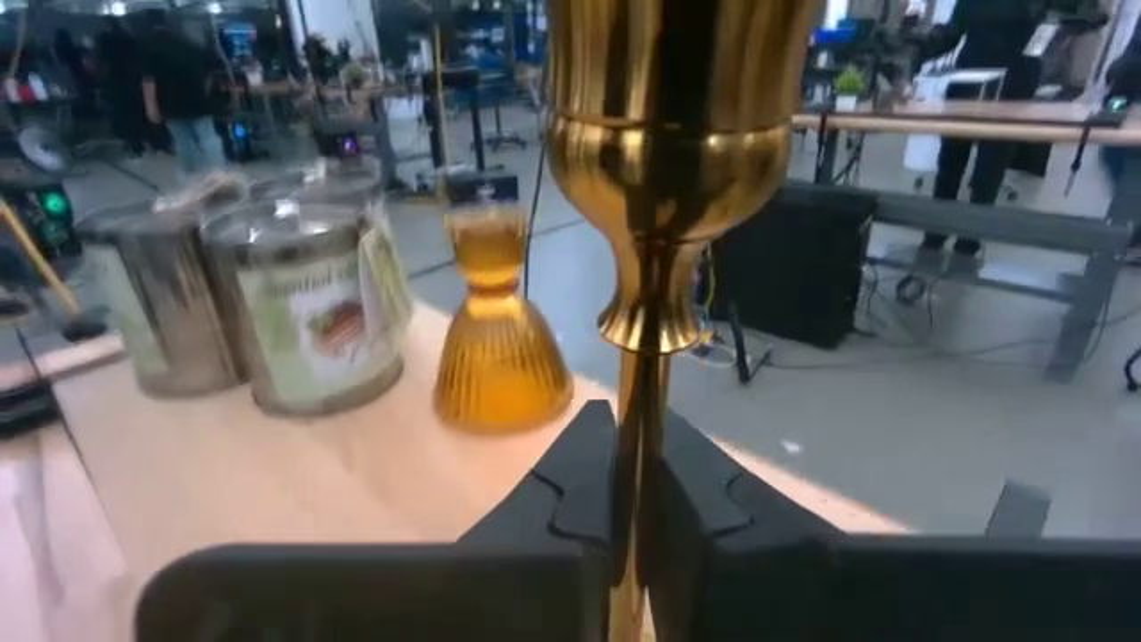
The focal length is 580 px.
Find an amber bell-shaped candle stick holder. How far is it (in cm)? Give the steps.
Location: (505, 384)
Opposite edges: (502, 205), (502, 432)
Size in pixels = 432 − 205 = 227 px
Physical size ≈ 10.2 cm
Distance from the camera = focal length × physical size / size in pixels = 580 × 10.2 / 227 = 26.1 cm
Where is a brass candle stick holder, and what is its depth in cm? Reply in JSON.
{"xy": [674, 70], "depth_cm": 6.5}
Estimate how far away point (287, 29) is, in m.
5.044
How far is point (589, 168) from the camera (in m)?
0.074
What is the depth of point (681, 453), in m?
0.081
